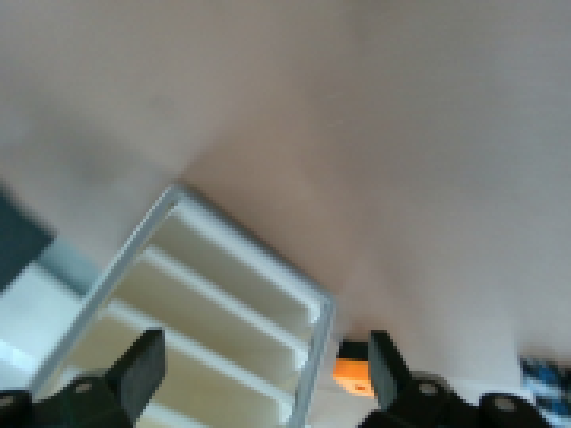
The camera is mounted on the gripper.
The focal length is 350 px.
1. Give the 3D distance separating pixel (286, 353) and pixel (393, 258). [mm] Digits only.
196
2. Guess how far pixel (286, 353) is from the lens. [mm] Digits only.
462
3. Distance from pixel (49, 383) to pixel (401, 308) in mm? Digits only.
394
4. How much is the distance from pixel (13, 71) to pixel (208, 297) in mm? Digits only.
330
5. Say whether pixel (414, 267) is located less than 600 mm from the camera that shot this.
Yes.
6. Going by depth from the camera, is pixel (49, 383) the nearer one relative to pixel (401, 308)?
Yes.
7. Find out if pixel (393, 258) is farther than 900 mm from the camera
No.
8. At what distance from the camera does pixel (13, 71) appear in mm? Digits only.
377
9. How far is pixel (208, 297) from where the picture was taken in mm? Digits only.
408
